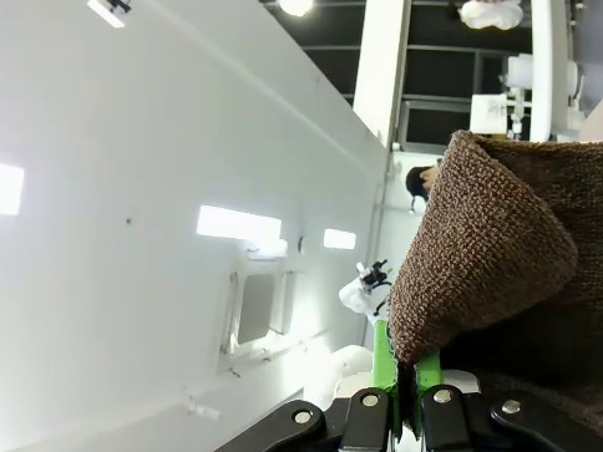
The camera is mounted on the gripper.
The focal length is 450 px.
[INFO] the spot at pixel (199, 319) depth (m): 2.707
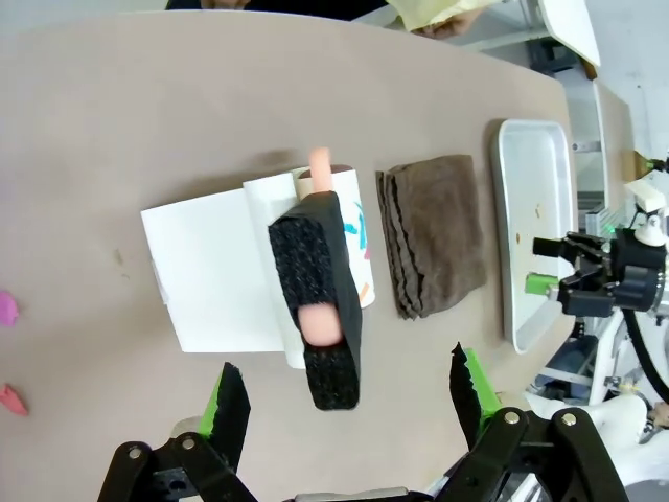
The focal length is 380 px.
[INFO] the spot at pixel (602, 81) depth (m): 2.486
